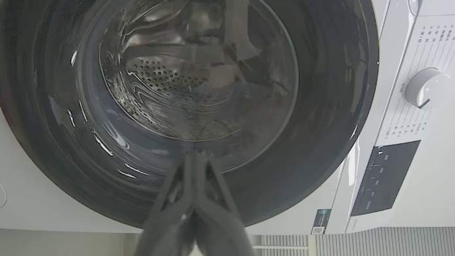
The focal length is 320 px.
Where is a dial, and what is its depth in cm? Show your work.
Position in the image: (428, 86)
Opposite edges: (417, 107), (439, 71)
Size in pixels = sqrt((439 - 417)^2 + (107 - 71)^2) = 42 px
Actual size: about 5.6 cm
Distance from the camera = focal length * actual size / size in pixels = 320 * 5.6 / 42 = 42.7 cm
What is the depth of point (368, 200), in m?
0.570
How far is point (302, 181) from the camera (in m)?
0.481
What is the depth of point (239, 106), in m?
0.487
